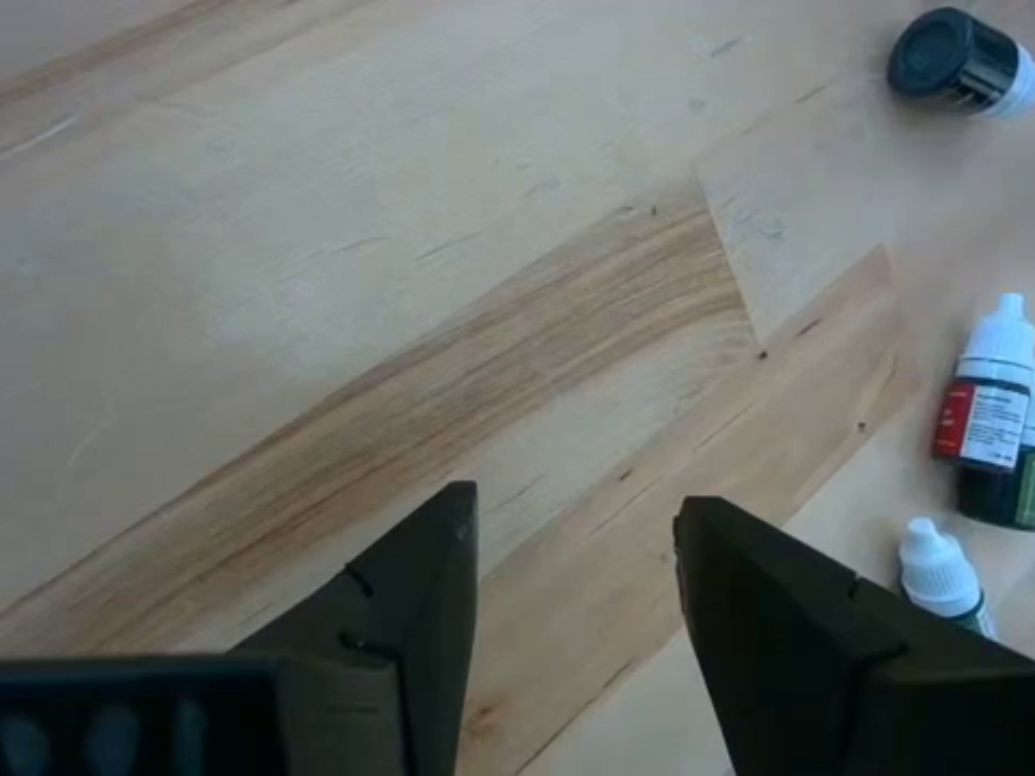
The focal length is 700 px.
Question: Any idea how wide the white cap @ column 939, row 580 is?
Answer: 1.7 cm

Question: The red-labelled bottle @ column 982, row 417 and the white cap @ column 939, row 580: which is the larger item?
A) the white cap
B) the red-labelled bottle
Answer: B)

